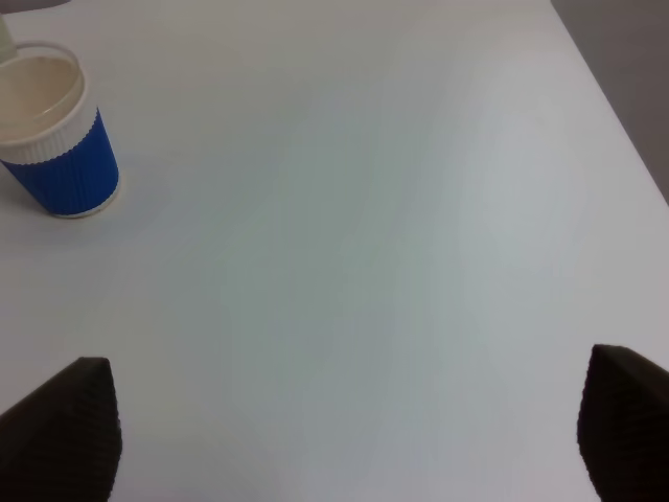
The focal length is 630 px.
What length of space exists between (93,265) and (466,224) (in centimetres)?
25.4

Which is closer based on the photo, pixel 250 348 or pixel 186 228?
pixel 250 348

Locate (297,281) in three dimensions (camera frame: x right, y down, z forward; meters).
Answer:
(-0.023, 0.018, 0.410)

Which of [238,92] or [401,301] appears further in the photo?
[238,92]

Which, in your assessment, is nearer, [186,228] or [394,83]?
[186,228]

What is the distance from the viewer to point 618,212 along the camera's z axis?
43.3cm

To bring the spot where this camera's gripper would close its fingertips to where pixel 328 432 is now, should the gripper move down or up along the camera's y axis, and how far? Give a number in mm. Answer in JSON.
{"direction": "down", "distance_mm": 67}

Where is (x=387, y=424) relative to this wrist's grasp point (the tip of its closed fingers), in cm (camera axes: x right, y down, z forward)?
(2.6, 6.3, 23.1)

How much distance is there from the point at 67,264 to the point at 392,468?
0.25m

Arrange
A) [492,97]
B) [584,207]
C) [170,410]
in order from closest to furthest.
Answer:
[170,410] → [584,207] → [492,97]

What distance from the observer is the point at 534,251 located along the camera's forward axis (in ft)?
1.36

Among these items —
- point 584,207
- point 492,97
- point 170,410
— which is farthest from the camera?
point 492,97

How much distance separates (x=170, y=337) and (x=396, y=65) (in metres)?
0.30

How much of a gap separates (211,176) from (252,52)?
14.9cm

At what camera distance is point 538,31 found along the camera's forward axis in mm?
554

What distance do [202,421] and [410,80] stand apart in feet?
1.06

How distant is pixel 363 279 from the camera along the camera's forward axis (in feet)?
1.34

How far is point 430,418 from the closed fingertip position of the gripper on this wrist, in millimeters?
245

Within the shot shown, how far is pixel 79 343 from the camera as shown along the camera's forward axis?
0.39m

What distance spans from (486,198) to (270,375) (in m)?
0.20

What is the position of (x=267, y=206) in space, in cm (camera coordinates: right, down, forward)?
(-4.6, -3.5, 45.0)

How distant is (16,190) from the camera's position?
1.543ft

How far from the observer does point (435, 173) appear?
0.46 m

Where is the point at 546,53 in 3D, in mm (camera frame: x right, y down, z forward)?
(181, -170, 536)

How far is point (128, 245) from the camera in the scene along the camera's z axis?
0.43m

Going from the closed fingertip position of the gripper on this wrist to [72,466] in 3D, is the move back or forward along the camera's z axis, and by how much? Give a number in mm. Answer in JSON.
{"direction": "back", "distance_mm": 21}

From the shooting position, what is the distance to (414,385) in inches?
14.32
